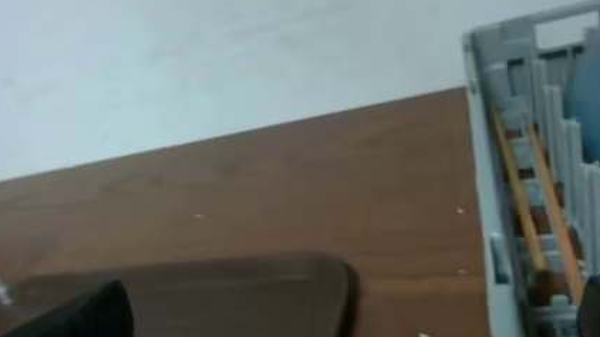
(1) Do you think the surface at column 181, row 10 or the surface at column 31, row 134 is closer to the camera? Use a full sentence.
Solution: Weighing the surface at column 181, row 10 against the surface at column 31, row 134 for camera distance, the nearer is the surface at column 181, row 10.
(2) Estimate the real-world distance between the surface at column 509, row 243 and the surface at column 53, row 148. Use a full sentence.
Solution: Measured in 3D, the distance from the surface at column 509, row 243 to the surface at column 53, row 148 is 80.4 cm.
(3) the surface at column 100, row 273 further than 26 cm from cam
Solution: Yes.
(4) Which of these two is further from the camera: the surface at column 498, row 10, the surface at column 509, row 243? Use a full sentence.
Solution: Looking at the surface at column 498, row 10 and the surface at column 509, row 243, the one further back is the surface at column 498, row 10.
